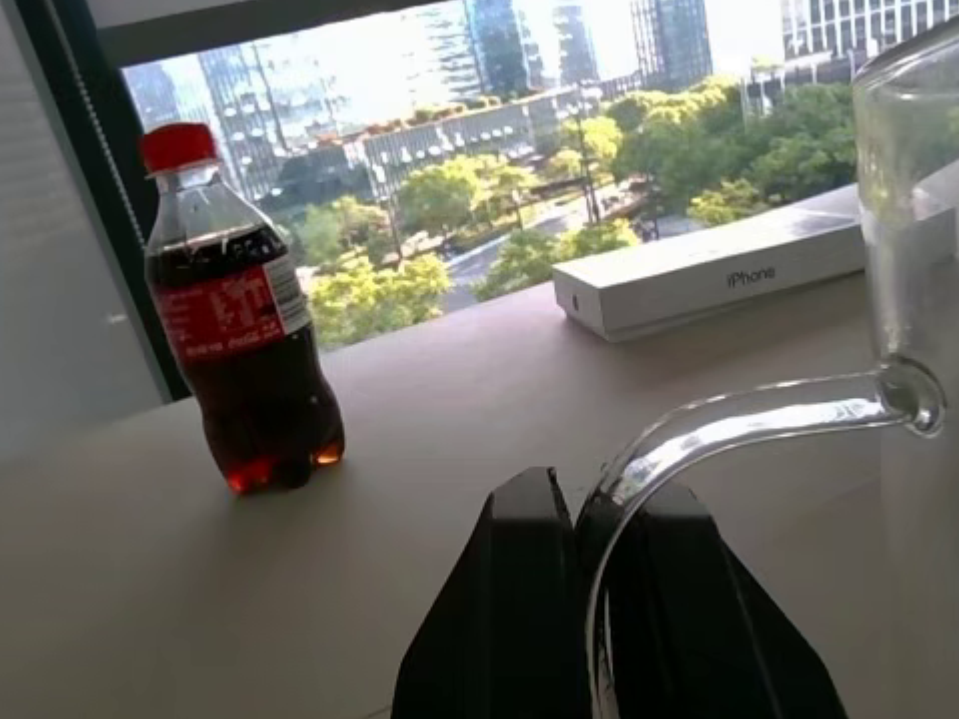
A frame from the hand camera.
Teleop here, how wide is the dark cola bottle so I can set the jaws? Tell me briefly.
Looks like 5.7 cm.
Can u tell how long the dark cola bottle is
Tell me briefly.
Approximately 15.6 cm.
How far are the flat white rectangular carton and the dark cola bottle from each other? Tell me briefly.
approx 26.0 cm
